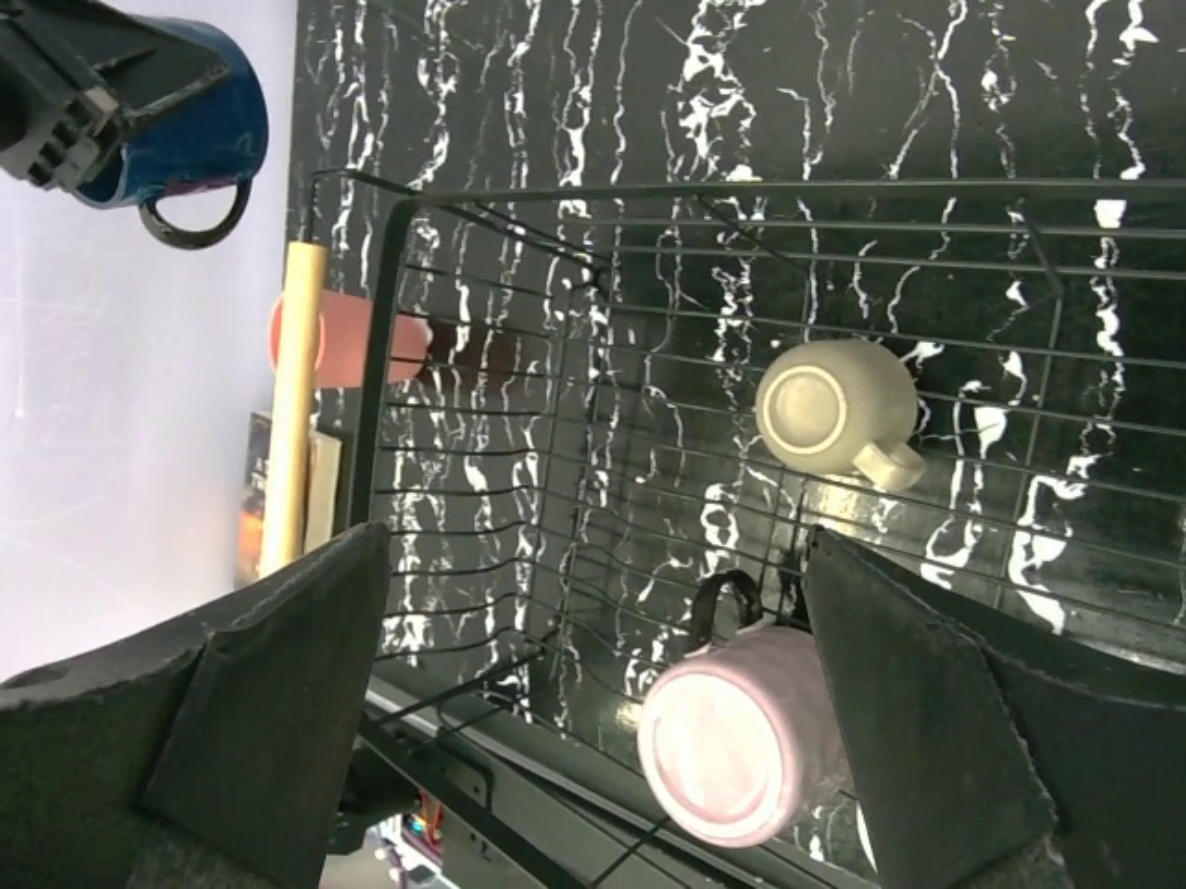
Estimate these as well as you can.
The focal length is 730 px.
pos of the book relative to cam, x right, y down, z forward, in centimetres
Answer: (-25.8, -0.3, 68.3)
